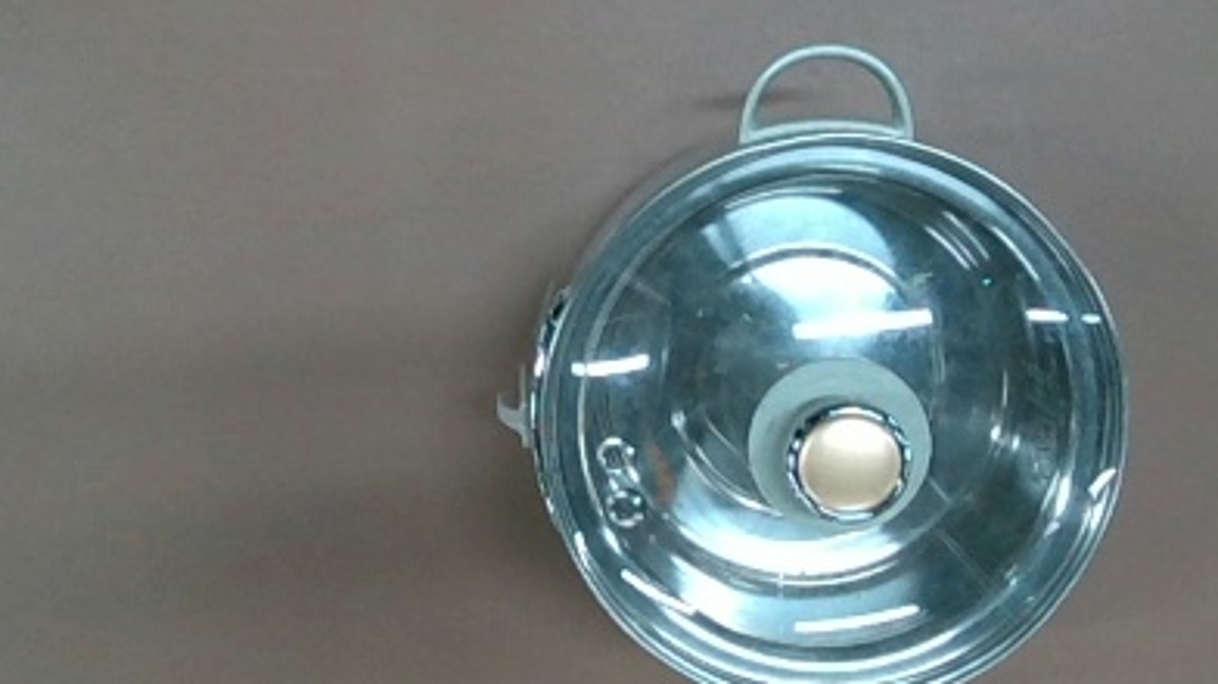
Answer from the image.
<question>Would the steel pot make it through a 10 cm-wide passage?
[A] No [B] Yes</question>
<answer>[A]</answer>
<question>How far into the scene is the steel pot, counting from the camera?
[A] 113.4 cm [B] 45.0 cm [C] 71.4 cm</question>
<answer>[B]</answer>
